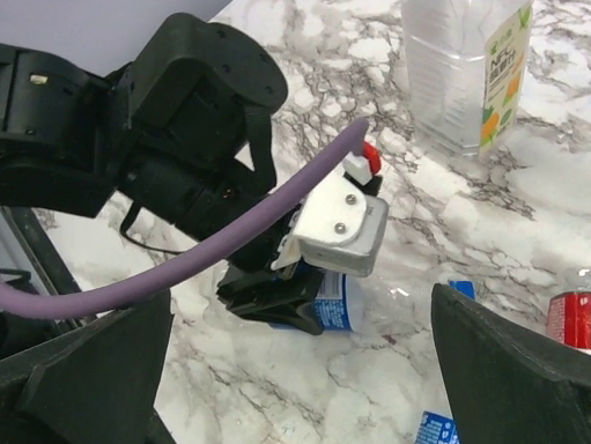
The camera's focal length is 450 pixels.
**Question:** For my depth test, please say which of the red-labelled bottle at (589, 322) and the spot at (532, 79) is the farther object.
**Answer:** The spot at (532, 79)

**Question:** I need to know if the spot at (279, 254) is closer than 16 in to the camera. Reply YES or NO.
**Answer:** YES

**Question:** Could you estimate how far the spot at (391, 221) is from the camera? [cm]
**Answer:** ~45.0 cm

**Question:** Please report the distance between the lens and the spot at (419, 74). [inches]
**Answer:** ~14.9 in

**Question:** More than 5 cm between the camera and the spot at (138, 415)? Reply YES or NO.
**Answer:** YES

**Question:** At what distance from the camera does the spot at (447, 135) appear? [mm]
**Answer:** ~416 mm

